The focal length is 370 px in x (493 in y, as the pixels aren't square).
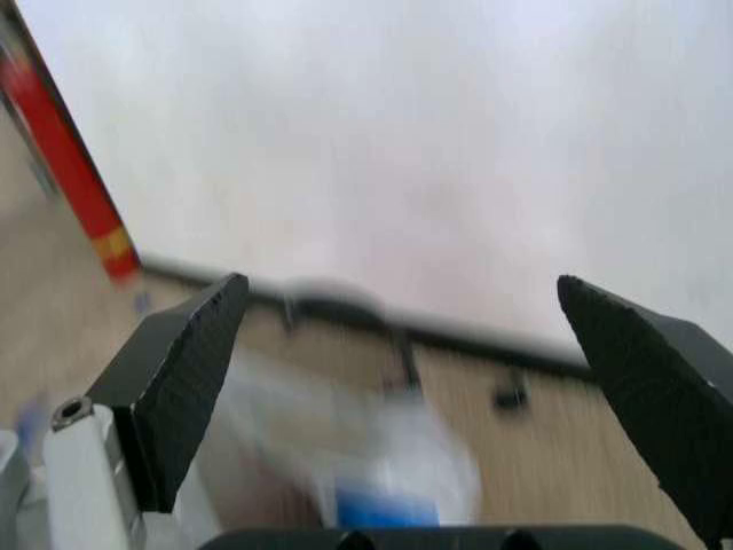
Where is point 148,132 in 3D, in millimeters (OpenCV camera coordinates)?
(-421, -213, 723)

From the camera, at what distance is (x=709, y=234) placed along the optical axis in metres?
0.395

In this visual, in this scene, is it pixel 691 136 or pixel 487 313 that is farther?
pixel 487 313

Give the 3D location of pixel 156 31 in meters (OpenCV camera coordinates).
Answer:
(-0.335, -0.298, 0.595)

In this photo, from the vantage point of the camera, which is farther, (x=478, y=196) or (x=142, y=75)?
(x=142, y=75)

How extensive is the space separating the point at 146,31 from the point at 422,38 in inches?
18.53

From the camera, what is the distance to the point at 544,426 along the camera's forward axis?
0.522m

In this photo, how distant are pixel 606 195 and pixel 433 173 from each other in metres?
0.203

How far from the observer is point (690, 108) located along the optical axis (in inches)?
13.93

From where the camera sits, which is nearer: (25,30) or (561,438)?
(561,438)

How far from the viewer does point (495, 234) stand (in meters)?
0.503

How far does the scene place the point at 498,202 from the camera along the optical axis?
48.1 centimetres

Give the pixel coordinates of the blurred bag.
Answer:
(343, 441)

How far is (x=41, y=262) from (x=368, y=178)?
3.957 ft

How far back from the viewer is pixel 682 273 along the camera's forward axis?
1.394 feet

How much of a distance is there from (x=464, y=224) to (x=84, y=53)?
743 mm

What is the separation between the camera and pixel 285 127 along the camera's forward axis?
57.2 cm

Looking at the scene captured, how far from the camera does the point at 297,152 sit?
1.923ft
